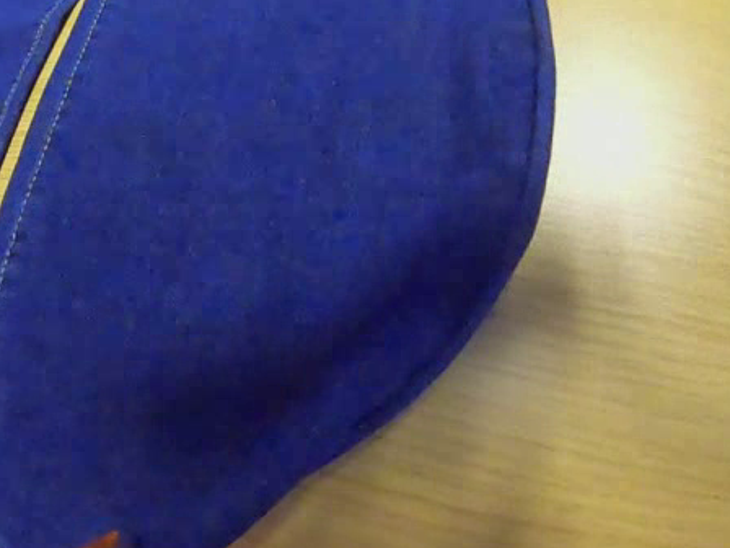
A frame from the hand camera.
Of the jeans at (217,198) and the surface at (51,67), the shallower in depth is the jeans at (217,198).
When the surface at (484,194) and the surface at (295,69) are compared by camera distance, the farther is the surface at (295,69).
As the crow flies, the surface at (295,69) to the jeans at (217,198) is 0.056 metres.
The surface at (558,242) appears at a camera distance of 0.137 metres.
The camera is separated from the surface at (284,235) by 0.146 metres.
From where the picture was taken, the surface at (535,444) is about 0.125 metres away.
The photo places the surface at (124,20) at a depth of 0.184 metres.
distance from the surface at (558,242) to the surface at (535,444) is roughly 0.058 metres
